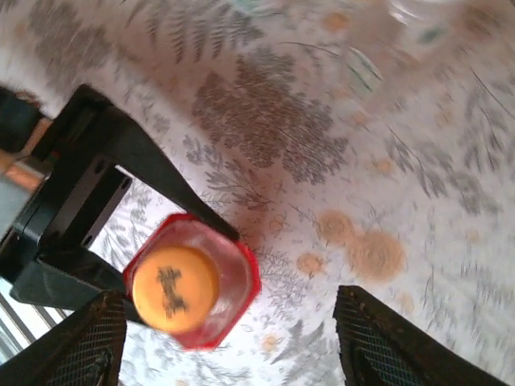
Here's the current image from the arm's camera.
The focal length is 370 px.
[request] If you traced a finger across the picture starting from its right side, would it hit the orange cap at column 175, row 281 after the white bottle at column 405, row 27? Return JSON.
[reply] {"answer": "yes"}
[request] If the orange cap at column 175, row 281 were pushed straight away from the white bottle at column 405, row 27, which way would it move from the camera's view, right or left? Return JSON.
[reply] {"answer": "left"}
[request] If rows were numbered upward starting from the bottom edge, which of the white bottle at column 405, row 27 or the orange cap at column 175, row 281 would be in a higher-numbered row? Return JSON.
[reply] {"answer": "the white bottle"}
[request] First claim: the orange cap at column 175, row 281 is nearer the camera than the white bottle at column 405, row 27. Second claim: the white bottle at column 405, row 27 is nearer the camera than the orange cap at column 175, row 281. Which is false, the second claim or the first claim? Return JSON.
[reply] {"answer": "the second claim"}
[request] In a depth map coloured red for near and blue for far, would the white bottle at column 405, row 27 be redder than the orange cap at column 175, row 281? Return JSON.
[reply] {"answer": "no"}
